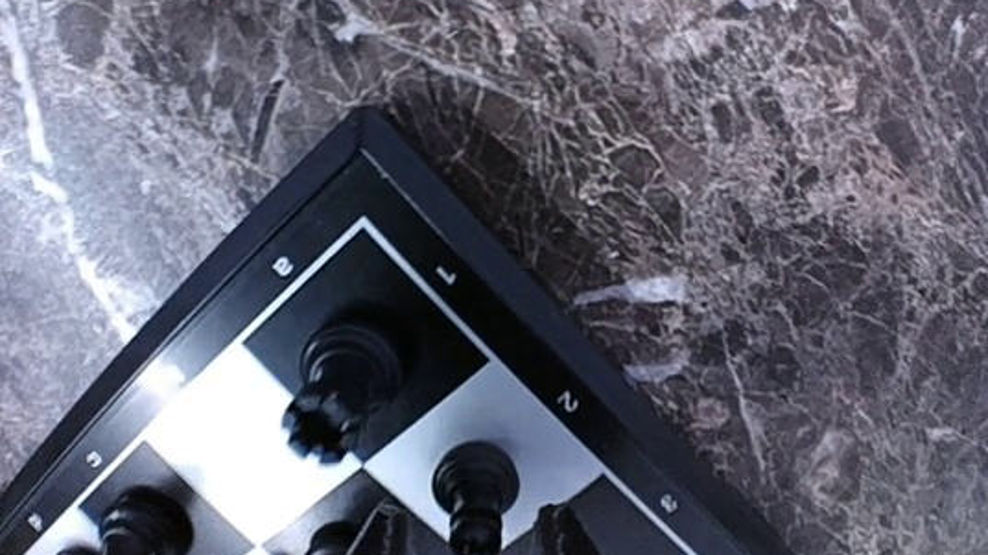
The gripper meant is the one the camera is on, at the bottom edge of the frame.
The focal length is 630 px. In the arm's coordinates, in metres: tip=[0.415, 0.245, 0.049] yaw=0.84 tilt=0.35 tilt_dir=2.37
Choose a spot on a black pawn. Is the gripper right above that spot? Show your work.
Black pawn: pixel (474, 493)
Where the gripper would land: (472, 534)
Offset right in the picture ≈ 0.000 m
Offset up in the picture ≈ 0.004 m
Picture right, in the arm's axes = (cos(yaw), sin(yaw)) = (cos(0.84), sin(0.84)) = (0.667, 0.745)
Picture up, in the arm's axes = (-sin(yaw), cos(yaw)) = (-0.745, 0.667)
Move = offset right × picture right + offset up × picture up = 0.000 × (0.667, 0.745) + 0.004 × (-0.745, 0.667) = (-0.003, 0.003) m
Goal = tip + move = (0.415, 0.245) + (-0.003, 0.003) = (0.412, 0.248) m
Length of the move = √((-0.003)² + 0.003²) = 0.004 m
Lined up (within 0.02 m)? 0.004 < 0.02, so yes
